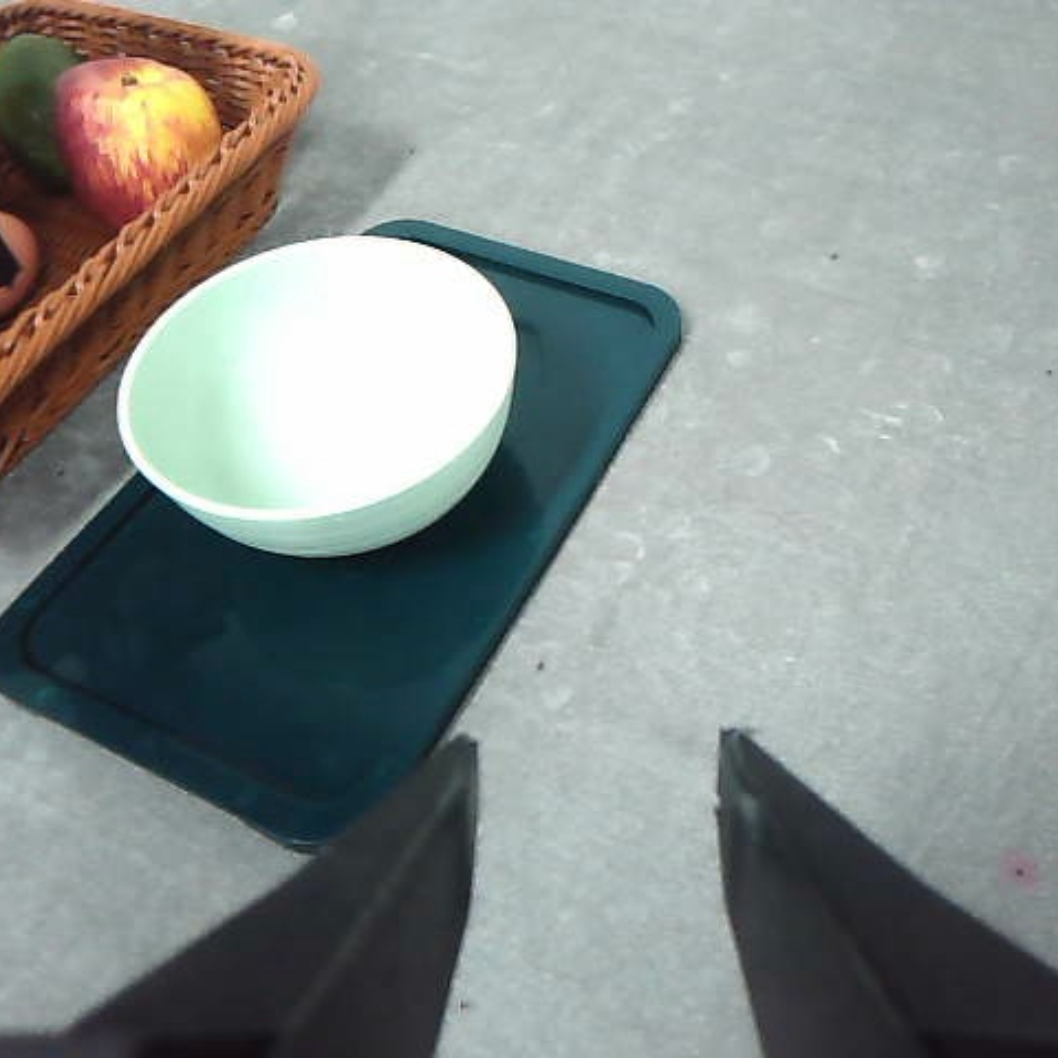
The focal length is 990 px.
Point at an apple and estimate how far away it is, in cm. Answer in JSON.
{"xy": [137, 122], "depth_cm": 41.5}
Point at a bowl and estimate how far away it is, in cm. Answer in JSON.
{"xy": [318, 397], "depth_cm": 38.7}
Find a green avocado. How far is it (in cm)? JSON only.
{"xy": [25, 67], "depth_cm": 45.5}
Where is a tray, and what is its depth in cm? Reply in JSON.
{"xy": [278, 684], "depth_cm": 33.6}
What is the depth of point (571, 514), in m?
0.371
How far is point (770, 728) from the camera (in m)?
0.322
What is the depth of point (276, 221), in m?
0.490
